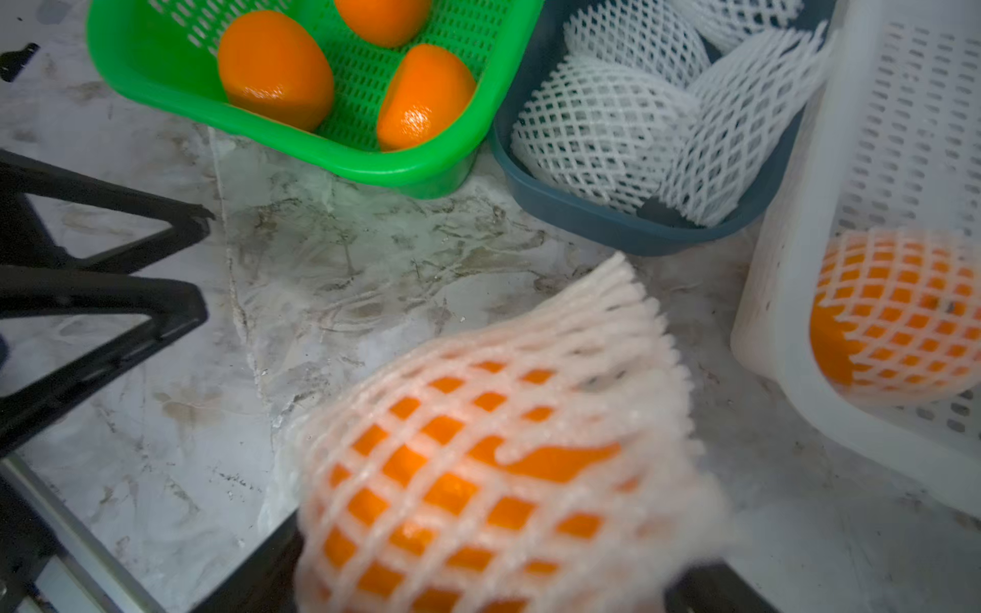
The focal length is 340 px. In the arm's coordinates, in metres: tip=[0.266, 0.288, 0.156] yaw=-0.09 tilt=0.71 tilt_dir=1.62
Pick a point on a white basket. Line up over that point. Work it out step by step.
White basket: pixel (769, 318)
Spot straight below the gripper: (510, 439)
Gap right in the image ~ 0.105 m
Gap up in the image ~ 0.055 m
Image right, in the arm's axes = (cos(yaw), sin(yaw)) = (cos(-0.09), sin(-0.09)) = (0.996, -0.090)
Image up, in the arm's axes = (-sin(yaw), cos(yaw)) = (0.090, 0.996)
Move = gap right * image right + gap up * image up = 0.105 * (0.996, -0.090) + 0.055 * (0.090, 0.996) = (0.110, 0.045) m
Target = tip + move = (0.266, 0.288) + (0.110, 0.045) = (0.376, 0.333) m
Length of the move = sqrt(0.110**2 + 0.045**2) = 0.119 m
Lined up before moving (within 0.02 m)? 0.119 >= 0.02, so no
